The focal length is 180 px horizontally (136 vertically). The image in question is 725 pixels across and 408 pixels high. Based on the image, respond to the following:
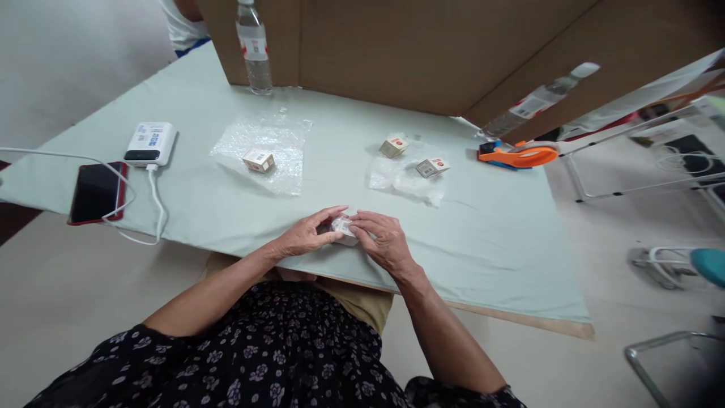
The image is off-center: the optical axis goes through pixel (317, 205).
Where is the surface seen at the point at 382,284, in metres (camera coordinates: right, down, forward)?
(0.121, 0.194, 0.331)

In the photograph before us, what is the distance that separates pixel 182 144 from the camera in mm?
424

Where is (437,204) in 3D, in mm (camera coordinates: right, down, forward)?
(279, -1, 415)

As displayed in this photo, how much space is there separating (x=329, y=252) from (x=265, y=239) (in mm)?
127

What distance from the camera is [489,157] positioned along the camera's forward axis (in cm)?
49.9

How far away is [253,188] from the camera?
38.3 centimetres

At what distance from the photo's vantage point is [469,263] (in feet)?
1.210

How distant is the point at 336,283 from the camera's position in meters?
0.446

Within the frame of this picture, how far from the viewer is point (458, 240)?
39.1 cm

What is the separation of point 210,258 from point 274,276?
0.176 meters

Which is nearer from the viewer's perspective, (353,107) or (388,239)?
(388,239)

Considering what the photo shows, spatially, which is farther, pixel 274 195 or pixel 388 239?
pixel 274 195

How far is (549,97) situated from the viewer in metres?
0.409

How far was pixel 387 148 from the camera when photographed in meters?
0.459

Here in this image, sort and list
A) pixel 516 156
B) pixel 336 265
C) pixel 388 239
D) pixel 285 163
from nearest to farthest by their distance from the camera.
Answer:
pixel 388 239
pixel 336 265
pixel 285 163
pixel 516 156

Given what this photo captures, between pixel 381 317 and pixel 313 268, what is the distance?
0.720 feet

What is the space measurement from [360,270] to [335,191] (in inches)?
8.55

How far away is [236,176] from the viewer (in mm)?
395

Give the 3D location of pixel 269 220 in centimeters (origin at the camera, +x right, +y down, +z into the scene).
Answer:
(-9.5, 4.0, 35.6)

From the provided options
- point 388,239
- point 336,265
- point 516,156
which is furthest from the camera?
point 516,156

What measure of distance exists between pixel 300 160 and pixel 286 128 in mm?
141

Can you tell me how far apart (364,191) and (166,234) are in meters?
0.419

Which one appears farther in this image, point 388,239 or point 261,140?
point 261,140
